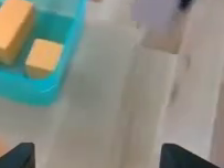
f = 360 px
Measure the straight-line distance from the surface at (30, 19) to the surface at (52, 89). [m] 0.097 m
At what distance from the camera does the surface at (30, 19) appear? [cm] 35.7 cm
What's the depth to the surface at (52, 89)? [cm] 29.6 cm
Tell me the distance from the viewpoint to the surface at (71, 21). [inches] 15.0 in
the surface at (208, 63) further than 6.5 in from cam Yep
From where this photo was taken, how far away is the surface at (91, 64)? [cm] 35.8 cm
